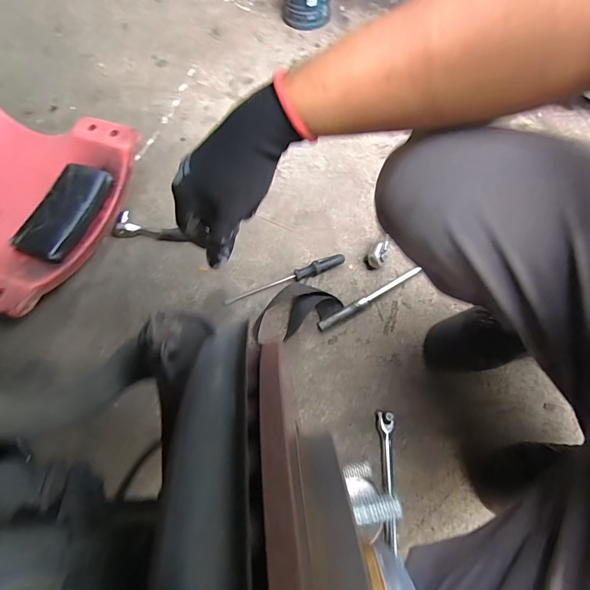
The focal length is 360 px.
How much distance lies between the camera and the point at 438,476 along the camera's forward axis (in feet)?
1.90

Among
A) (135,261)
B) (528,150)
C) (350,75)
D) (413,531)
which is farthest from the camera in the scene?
(135,261)

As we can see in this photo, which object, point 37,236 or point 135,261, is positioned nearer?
point 37,236

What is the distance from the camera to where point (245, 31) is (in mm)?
990

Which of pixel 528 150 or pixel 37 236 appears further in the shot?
pixel 37 236

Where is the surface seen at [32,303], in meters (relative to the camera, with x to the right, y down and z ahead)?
(-0.428, 0.014, 0.589)

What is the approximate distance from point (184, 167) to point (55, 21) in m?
1.09

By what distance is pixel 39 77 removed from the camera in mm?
925

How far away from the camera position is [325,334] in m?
0.67

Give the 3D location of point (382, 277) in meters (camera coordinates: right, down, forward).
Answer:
(0.173, -0.034, 0.714)

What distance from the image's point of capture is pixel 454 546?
37.8cm

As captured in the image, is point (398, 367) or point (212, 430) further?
point (398, 367)

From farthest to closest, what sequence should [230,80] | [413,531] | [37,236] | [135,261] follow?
[230,80] > [135,261] > [37,236] > [413,531]

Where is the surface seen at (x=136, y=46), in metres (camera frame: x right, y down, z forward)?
(-0.424, -0.663, 0.964)

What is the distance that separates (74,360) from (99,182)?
33.2 cm

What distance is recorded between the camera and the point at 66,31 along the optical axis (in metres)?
1.00

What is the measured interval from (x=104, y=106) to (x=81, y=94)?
0.07 metres

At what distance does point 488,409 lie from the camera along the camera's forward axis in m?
0.62

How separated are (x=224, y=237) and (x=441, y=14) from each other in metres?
0.22

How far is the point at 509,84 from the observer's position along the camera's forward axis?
0.22m

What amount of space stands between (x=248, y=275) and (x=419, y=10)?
544 mm

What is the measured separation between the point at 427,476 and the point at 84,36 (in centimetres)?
135.8

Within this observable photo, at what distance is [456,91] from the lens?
0.23 metres
